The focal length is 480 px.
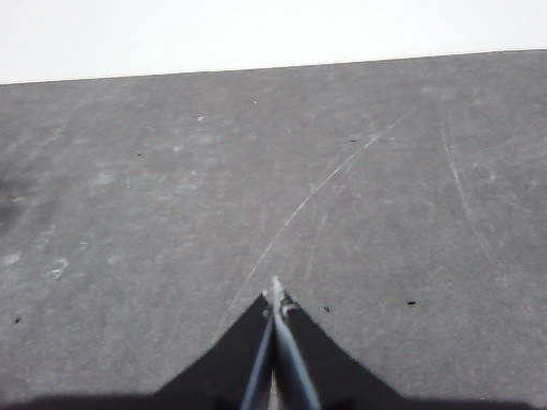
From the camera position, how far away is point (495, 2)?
2.273 feet

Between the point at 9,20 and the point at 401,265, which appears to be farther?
the point at 9,20

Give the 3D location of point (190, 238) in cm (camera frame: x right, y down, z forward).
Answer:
(-6.3, 2.5, 36.6)

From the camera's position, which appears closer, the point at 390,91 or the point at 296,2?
the point at 390,91

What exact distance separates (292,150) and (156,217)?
16.1 centimetres

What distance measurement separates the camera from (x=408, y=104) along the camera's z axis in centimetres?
56.8

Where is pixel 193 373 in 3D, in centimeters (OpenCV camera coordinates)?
(-1.4, 3.0, 8.6)

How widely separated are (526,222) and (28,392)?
34.4 cm

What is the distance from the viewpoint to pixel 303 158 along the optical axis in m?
0.47

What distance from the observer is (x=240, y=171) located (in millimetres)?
453

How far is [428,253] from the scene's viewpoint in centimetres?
33.2

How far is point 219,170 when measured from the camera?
1.494ft

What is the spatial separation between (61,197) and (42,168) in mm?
71

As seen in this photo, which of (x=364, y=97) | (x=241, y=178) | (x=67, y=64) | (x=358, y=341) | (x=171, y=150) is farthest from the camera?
(x=67, y=64)

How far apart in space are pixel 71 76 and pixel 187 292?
1.802 ft

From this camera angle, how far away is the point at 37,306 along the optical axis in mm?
311

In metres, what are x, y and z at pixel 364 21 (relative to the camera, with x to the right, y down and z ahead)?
(0.131, -0.266, 0.703)

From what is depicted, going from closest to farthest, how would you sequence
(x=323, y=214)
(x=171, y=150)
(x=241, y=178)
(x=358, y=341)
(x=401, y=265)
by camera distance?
(x=358, y=341) < (x=401, y=265) < (x=323, y=214) < (x=241, y=178) < (x=171, y=150)

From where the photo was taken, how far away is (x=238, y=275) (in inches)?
12.84

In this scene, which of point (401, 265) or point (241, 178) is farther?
point (241, 178)

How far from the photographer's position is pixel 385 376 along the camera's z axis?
0.25 metres

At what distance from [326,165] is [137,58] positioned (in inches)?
16.21

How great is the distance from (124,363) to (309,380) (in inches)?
8.40
